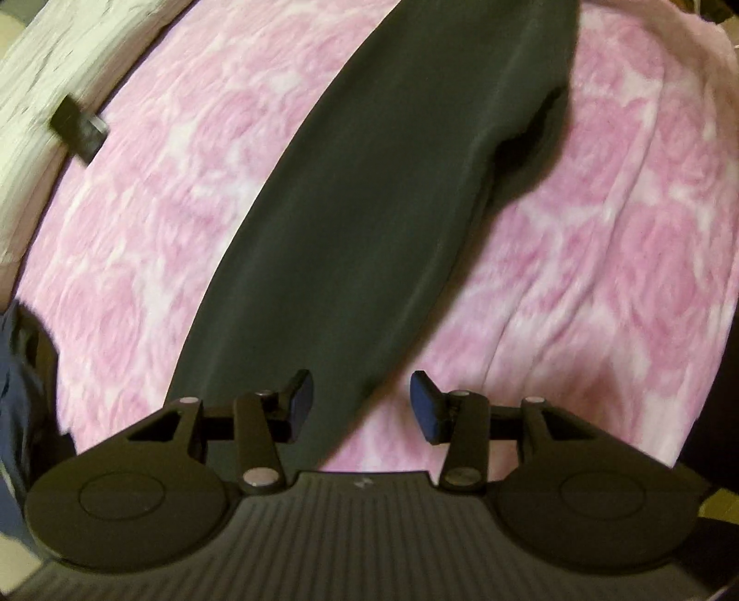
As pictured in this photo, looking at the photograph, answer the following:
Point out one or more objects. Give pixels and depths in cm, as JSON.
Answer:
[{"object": "pink rose-patterned blanket", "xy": [623, 230], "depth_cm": 20.8}, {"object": "long dark grey-green garment", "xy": [369, 208], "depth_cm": 25.1}]

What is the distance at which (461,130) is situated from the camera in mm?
240

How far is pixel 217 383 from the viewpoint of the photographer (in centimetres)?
24.6

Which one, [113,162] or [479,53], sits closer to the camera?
[479,53]

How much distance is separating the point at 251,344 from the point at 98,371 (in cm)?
26.0

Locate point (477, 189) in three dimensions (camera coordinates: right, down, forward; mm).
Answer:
(80, -75, 224)

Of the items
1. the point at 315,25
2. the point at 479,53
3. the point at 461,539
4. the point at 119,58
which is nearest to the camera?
the point at 461,539

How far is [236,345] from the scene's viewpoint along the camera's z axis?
0.829 feet

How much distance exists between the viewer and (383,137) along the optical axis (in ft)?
0.835

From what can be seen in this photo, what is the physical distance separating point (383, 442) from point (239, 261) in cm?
18.3

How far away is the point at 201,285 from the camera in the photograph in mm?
300

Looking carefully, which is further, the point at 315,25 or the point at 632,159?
the point at 315,25

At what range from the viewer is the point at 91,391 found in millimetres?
326

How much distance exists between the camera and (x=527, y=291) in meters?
0.218

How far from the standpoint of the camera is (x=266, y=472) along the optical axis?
0.207 feet

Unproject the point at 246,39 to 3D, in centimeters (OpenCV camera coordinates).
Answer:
(-16.5, -36.4, 36.6)

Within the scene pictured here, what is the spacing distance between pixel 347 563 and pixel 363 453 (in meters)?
0.203

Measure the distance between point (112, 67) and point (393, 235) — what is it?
651 mm
